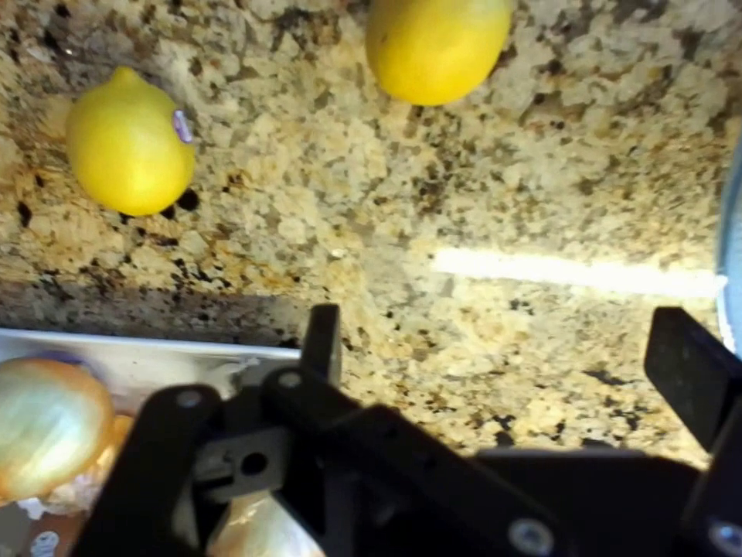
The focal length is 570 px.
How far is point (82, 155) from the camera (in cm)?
26.0
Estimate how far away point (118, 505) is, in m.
0.082
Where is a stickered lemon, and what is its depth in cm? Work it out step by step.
Pixel: (131, 147)
Endpoints: (85, 191), (174, 103)
Span in pixels = √((174 − 85)² + (191 − 103)²) = 125 px
Actual span ≈ 5.9 cm
Depth = focal length × actual span ÷ span in pixels = 570 × 5.9 ÷ 125 = 26.9 cm
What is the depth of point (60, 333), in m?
0.365
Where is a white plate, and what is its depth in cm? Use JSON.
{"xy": [148, 352], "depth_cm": 37.4}
